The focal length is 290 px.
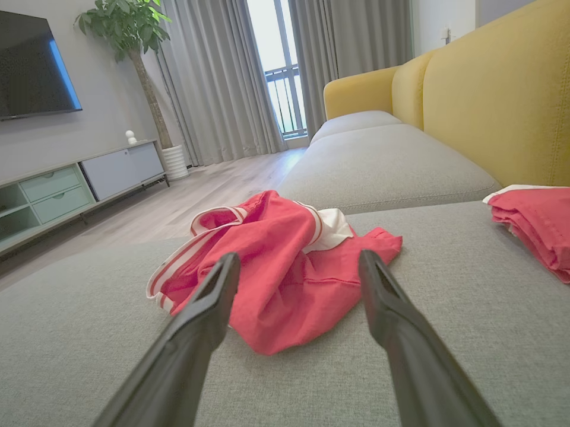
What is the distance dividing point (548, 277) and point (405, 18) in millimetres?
3773

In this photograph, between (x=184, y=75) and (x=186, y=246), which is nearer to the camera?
(x=186, y=246)

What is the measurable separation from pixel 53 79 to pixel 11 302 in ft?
8.942

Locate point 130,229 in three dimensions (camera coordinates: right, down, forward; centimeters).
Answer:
(-105.9, 11.4, 202.4)

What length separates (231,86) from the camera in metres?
3.807

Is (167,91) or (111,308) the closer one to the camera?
(111,308)

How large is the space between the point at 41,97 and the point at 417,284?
3.004 metres

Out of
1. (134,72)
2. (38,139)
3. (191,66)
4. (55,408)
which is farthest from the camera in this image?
(191,66)

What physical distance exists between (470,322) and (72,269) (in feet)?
1.967

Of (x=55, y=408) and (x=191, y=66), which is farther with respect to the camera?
(x=191, y=66)

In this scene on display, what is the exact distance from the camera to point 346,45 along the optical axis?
132.79 inches

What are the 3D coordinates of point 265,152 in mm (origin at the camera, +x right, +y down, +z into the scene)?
(-258, -819, 4011)

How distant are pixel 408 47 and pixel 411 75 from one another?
2037 mm

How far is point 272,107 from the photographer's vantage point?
12.452ft

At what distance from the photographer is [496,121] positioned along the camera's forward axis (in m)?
0.675

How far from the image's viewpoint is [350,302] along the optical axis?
24.3 cm

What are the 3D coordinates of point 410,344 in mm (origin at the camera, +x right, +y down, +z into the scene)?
(30, 32, 67)

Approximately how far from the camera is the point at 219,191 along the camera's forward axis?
251.8 centimetres

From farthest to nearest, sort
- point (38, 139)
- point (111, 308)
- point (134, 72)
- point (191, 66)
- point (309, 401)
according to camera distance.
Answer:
point (191, 66), point (134, 72), point (38, 139), point (111, 308), point (309, 401)

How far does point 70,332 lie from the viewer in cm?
32.2

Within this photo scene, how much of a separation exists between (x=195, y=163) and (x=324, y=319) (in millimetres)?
4301

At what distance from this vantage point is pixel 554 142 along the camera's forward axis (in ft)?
1.632

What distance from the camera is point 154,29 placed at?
118.86 inches
